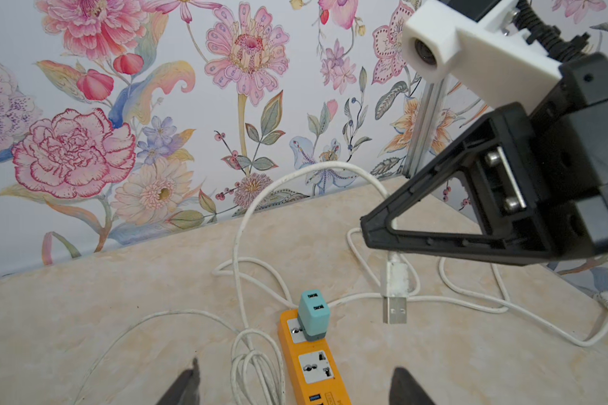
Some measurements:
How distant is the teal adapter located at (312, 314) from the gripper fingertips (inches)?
11.7 in

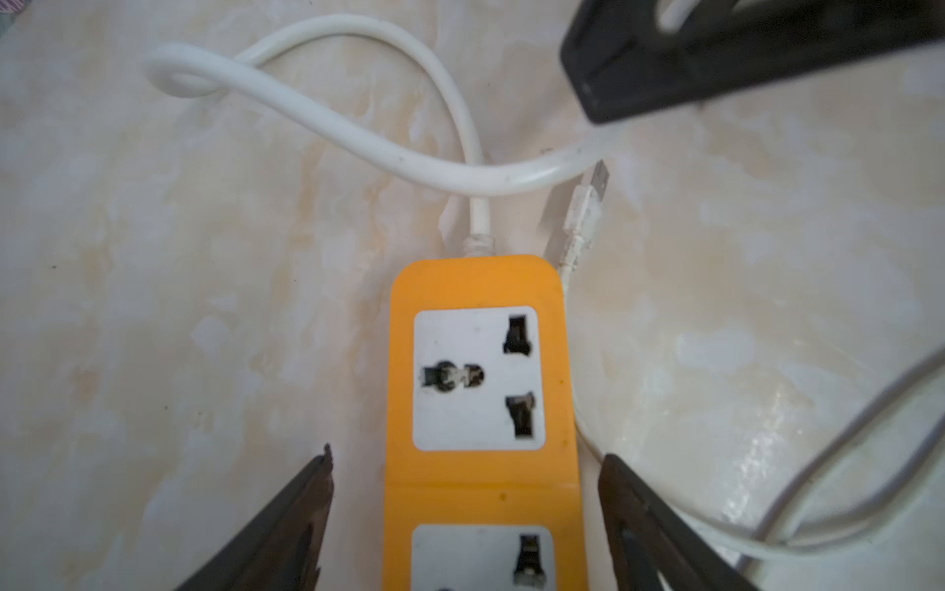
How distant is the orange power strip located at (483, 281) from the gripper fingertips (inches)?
2.1 in

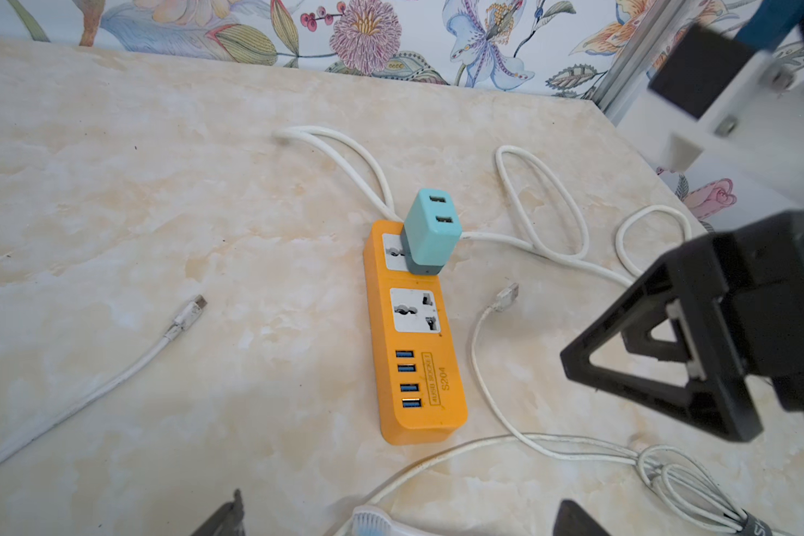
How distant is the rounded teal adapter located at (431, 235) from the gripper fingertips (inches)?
7.1 in

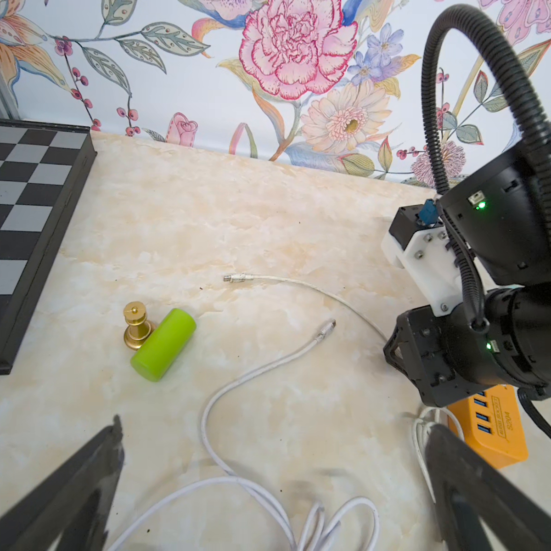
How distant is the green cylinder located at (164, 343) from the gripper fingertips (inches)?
7.8 in

